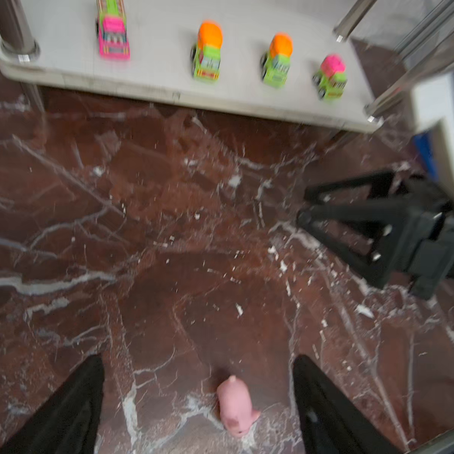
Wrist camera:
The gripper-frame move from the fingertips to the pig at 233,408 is 3.2 cm right, 15.6 cm down and 7.6 cm forward.
